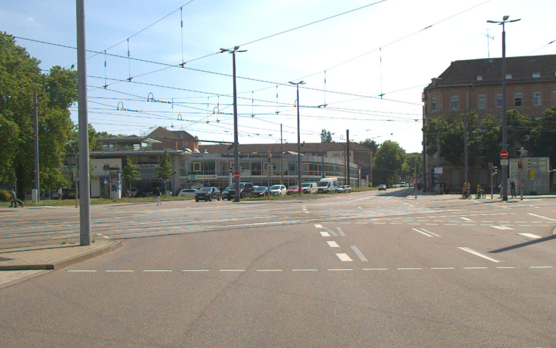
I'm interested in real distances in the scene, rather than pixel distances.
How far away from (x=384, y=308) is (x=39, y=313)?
433cm

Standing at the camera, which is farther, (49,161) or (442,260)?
(49,161)

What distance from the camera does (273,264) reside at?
12.1 meters

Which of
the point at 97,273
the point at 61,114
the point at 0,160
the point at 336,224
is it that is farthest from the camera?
the point at 61,114

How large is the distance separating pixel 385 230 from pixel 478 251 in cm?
586

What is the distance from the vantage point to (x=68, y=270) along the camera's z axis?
36.0ft

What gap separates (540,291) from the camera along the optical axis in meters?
8.91

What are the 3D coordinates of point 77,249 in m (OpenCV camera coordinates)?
(-4.58, 1.64, 13.46)

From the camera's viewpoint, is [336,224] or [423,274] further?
[336,224]

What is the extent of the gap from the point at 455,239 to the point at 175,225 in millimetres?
11338

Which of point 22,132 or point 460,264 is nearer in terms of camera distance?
point 460,264

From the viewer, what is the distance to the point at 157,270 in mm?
11067

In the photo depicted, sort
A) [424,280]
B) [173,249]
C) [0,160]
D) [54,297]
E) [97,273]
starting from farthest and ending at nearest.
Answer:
[0,160] → [173,249] → [97,273] → [424,280] → [54,297]

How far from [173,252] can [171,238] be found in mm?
3685

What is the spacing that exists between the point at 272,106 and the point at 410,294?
2255cm

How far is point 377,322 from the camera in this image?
6819 mm

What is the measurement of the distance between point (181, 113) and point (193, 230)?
12.8 metres

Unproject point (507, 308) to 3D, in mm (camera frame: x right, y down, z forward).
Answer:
(2962, 1652, 7531)

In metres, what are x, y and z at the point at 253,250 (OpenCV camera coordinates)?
(-0.61, 1.81, 14.61)

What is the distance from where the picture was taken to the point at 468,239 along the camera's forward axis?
687 inches

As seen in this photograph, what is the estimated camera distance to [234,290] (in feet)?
29.4

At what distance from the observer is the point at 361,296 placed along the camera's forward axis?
8.42 metres

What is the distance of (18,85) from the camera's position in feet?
218
